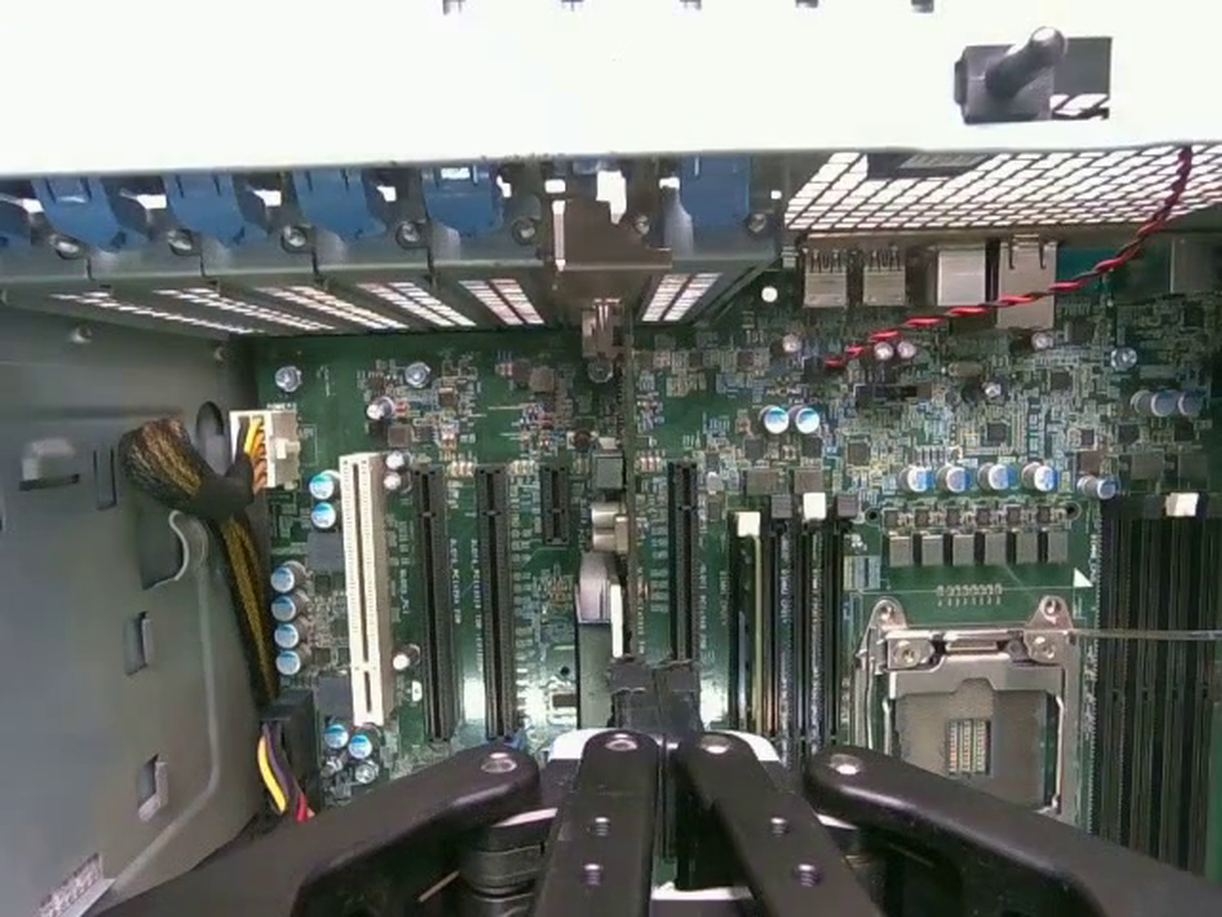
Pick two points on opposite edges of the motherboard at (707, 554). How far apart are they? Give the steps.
Physical size ≈ 31.0 cm
Opposite edges: (272, 532), (1208, 580)
Apparent size = √((1208 - 272)² + (580 - 532)²) = 937 px
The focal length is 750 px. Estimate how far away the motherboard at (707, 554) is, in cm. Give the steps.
Depth = focal length · physical size / apparent size = 750 · 31.0 / 937 = 24.8 cm
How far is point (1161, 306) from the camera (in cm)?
24.3
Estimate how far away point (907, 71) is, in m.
0.091
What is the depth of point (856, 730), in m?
0.250
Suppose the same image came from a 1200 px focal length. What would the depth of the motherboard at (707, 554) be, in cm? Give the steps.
Depth = focal length · physical size / apparent size = 1200 · 31.0 / 937 = 39.7 cm
